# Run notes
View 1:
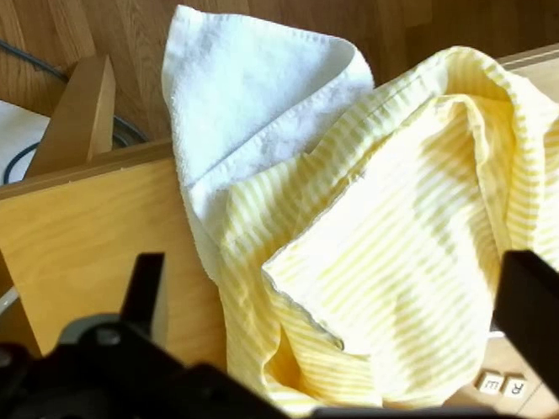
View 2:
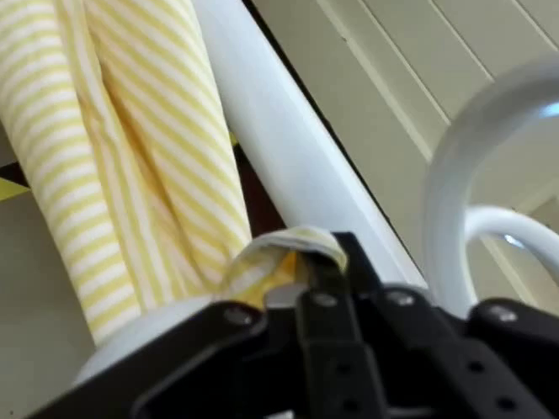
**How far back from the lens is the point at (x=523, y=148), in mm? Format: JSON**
{"result_mm": 865}

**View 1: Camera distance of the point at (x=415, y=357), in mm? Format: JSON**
{"result_mm": 431}

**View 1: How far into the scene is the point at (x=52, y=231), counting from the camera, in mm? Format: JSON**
{"result_mm": 408}

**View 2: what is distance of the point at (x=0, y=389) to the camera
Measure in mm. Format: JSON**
{"result_mm": 1498}

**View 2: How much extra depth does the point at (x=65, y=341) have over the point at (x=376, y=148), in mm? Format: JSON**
{"result_mm": 523}

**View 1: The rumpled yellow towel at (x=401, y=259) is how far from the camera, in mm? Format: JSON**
{"result_mm": 426}

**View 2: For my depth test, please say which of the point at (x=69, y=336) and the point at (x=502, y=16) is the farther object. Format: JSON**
{"result": "point at (x=69, y=336)"}

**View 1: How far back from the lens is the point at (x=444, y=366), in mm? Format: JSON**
{"result_mm": 432}

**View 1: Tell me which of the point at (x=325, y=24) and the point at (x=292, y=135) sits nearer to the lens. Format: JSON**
{"result": "point at (x=292, y=135)"}

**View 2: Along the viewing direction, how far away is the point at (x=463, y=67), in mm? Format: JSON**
{"result_mm": 978}

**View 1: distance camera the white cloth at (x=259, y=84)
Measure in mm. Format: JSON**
{"result_mm": 415}

